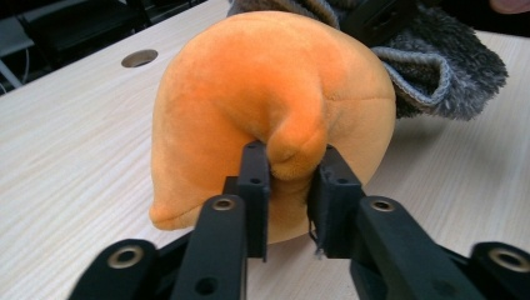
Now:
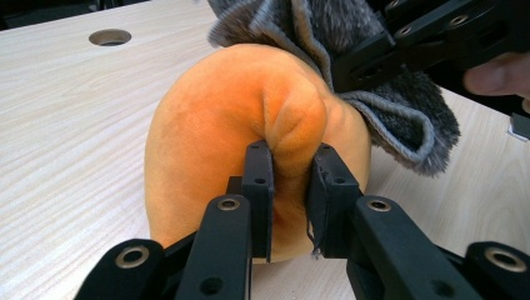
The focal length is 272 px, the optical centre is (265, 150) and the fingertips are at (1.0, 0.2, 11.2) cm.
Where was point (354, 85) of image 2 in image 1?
[370, 37]
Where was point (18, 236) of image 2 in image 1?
[76, 252]
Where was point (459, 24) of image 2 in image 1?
out of view
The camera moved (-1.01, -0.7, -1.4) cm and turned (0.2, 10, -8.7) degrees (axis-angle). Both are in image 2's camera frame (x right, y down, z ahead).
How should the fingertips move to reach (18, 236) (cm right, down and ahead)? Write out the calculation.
Match in image 1: (76, 252)
Lens distortion: small
With the camera's turn undone = (76, 252) rotated by (-0.2, -10, 8.7) degrees = (-22, 231)
Disparity in x = -22 - 18 = -40 px
Pixels from centre = -22 - 265 = -287 px
Depth = (focal length * move right - pixels from centre * move ahead) / disparity = (272 * (-1.01) - (-287) * (-1.4)) / (-40) = (-274.72 - 401.8) / (-40) = -676.52 / (-40) = 16.9 cm
Right of the camera: about -15.5 cm
Down from the camera: about 5.4 cm
From the fingertips = (right, down, depth) - fingertips = (-15.5, 5.4, 16.9) - (1.0, 0.2, 11.2) = (-16.5, 5.2, 5.7) cm
If I closed now, would that point be between the fingertips? no
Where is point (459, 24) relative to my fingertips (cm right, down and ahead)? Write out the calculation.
Match in image 1: out of view, so can't triangulate
Depth by eye: about 10.1 cm
Right of the camera = (x - centre x) * depth / focal length = (459 - 265) * 10.1 / 272 = 7.2 cm
Down from the camera = (y - centre y) * depth / focal length = (24 - 150) * 10.1 / 272 = -4.7 cm
From the fingertips = (right, down, depth) - fingertips = (7.2, -4.7, 10.1) - (1.0, 0.2, 11.2) = (6.2, -4.9, -1.1) cm
If I closed now, would that point be between the fingertips? no
